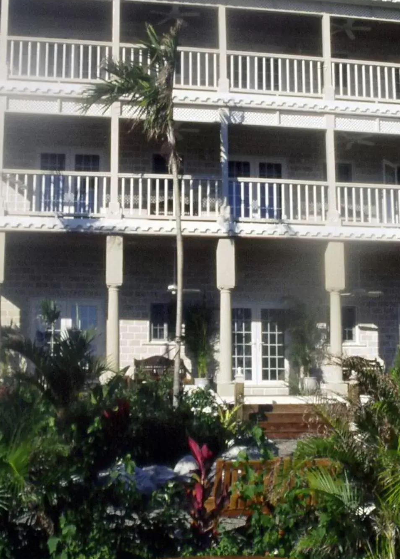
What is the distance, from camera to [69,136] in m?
20.6

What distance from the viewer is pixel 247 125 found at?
19516 mm

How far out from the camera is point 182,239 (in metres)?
18.7

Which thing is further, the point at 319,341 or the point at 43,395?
the point at 319,341

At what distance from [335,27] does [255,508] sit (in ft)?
56.3

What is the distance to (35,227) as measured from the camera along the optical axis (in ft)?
59.7

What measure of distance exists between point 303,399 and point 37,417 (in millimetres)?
12435

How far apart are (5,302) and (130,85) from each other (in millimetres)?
6045

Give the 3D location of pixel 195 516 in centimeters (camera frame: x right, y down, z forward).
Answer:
(-3, 167, 659)

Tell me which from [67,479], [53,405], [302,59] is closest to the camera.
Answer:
[67,479]

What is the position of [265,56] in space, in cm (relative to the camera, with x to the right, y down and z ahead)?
(141, -477, 1933)

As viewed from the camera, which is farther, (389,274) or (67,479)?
(389,274)

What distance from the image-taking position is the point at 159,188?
1978 cm

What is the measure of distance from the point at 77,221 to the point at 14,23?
5650mm

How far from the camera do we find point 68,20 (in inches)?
829

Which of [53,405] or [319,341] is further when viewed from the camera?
[319,341]

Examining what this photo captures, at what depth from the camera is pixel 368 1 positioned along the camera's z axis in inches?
792

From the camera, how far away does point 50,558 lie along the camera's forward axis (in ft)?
19.2

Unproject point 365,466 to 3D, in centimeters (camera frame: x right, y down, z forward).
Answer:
(113, 127, 628)

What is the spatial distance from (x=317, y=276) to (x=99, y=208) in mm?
5484

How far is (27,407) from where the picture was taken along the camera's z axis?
6.81 m

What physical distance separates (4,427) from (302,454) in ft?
6.81

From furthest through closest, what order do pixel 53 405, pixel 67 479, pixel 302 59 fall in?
1. pixel 302 59
2. pixel 53 405
3. pixel 67 479
